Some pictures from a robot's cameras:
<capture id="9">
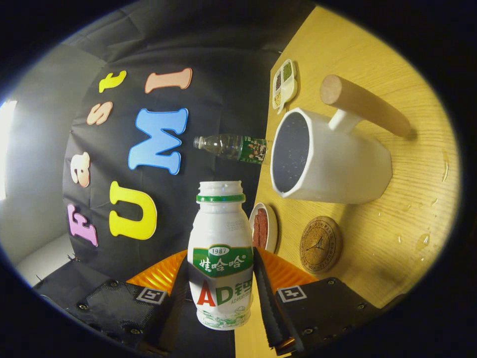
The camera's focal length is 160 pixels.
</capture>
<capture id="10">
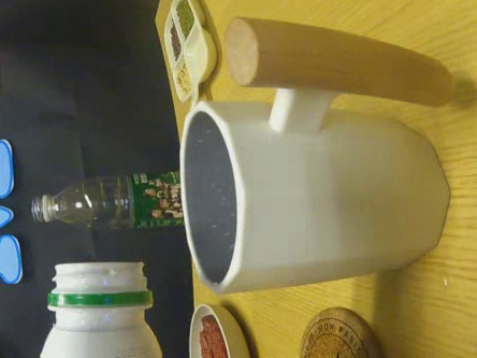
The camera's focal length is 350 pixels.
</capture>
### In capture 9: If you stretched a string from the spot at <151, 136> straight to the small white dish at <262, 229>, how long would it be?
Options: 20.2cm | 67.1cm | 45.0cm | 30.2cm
67.1cm

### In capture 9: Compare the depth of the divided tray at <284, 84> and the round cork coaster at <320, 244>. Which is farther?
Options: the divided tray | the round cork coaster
the divided tray

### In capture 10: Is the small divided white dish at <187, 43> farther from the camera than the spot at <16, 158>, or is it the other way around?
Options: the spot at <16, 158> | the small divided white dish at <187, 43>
the spot at <16, 158>

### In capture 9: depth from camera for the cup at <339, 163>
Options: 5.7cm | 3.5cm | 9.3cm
9.3cm

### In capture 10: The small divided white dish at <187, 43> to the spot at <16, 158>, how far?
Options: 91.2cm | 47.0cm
47.0cm

